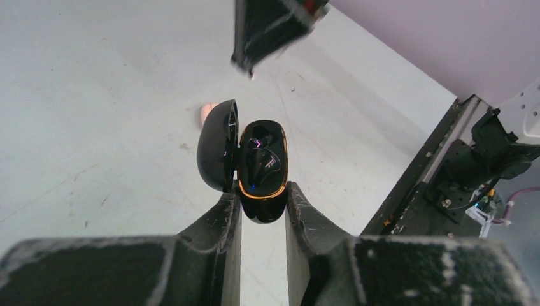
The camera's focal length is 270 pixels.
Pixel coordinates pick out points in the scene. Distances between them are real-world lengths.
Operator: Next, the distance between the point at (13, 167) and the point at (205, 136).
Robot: 0.344 m
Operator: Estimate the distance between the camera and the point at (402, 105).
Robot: 0.592 m
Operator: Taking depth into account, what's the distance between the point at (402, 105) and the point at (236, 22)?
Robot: 0.484 m
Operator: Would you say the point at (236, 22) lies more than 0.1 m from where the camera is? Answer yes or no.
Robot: yes
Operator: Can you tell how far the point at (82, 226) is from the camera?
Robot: 0.307 m
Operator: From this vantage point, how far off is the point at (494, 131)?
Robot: 0.402 m
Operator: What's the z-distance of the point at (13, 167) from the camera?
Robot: 0.321 m
